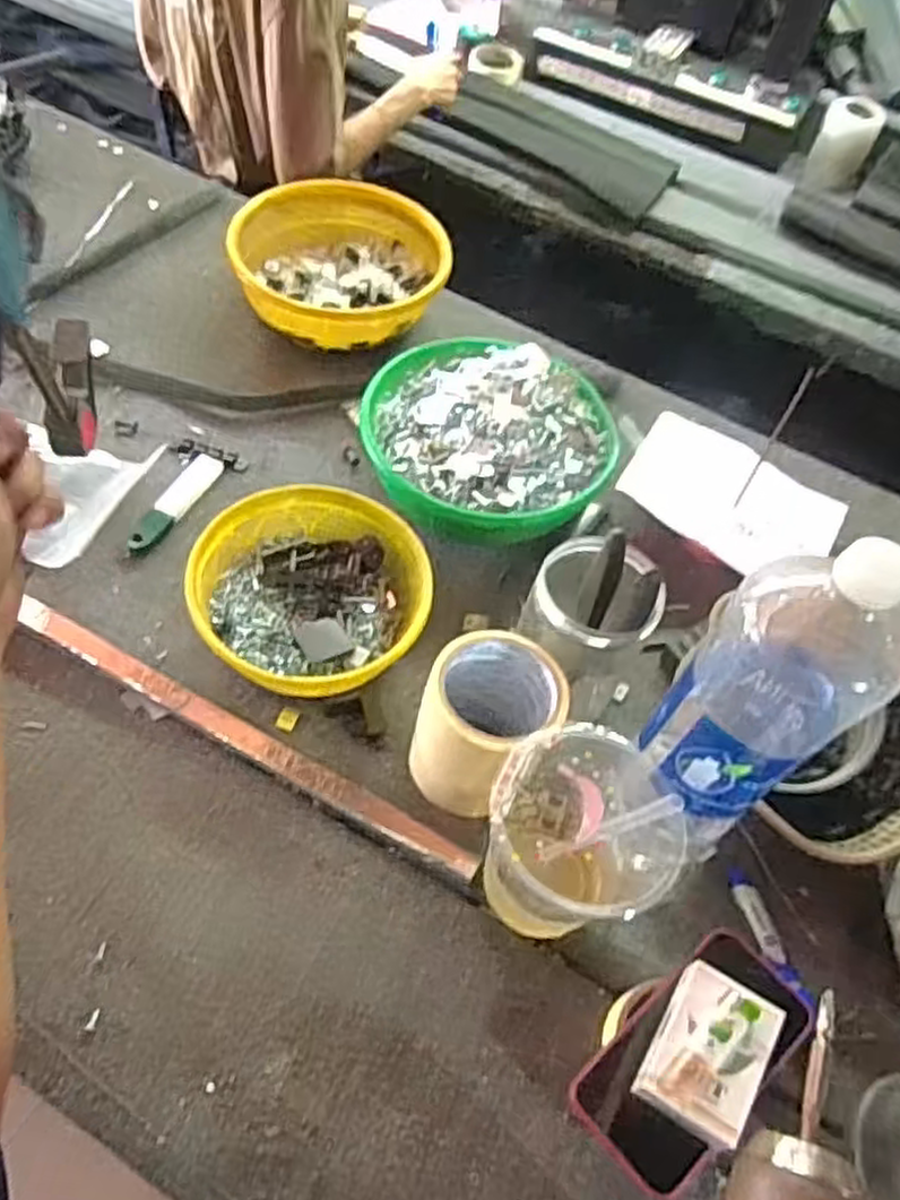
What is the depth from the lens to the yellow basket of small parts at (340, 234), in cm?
90.5
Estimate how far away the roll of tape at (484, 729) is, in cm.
59.7
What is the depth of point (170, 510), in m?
0.753
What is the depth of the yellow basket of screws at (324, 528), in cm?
68.0
